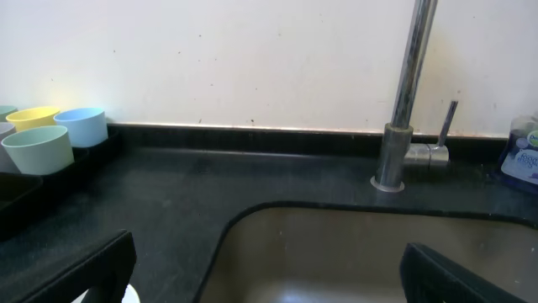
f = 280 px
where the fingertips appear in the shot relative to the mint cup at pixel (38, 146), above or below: below
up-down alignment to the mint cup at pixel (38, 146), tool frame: down: 8.9 cm
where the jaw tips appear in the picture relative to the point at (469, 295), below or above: above
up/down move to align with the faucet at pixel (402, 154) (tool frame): down: 10.1 cm
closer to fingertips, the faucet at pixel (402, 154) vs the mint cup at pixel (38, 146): the faucet
